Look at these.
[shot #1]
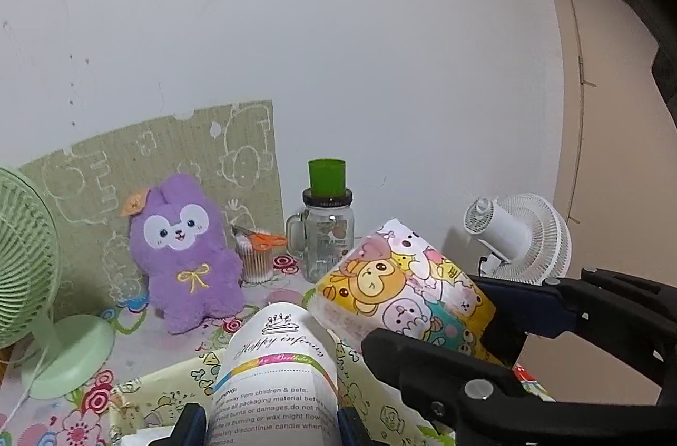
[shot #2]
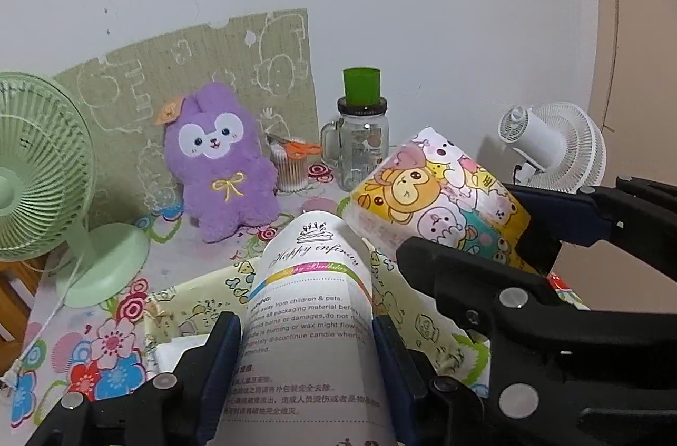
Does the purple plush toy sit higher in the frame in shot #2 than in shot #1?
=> Yes.
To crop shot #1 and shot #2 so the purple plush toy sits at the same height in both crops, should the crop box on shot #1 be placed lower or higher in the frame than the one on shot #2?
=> Lower.
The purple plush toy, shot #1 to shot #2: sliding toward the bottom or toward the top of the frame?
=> Toward the top.
